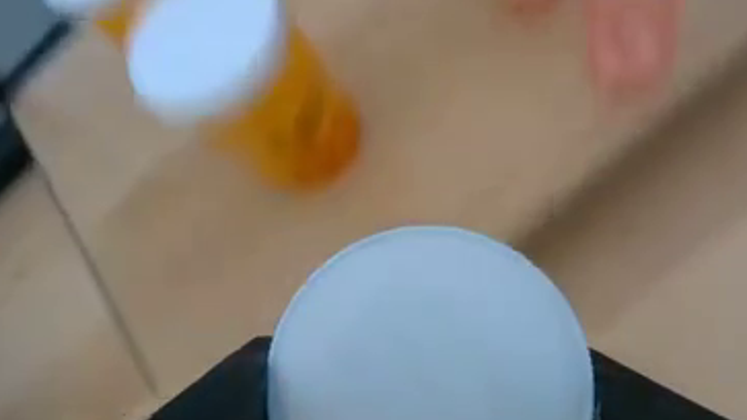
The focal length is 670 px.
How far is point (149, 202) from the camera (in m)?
0.250
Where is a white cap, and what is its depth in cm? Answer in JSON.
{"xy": [431, 373], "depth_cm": 8.9}
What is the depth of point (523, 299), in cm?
9.1
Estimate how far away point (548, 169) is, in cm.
19.7
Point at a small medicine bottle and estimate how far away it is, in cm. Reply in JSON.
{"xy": [225, 66], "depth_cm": 16.3}
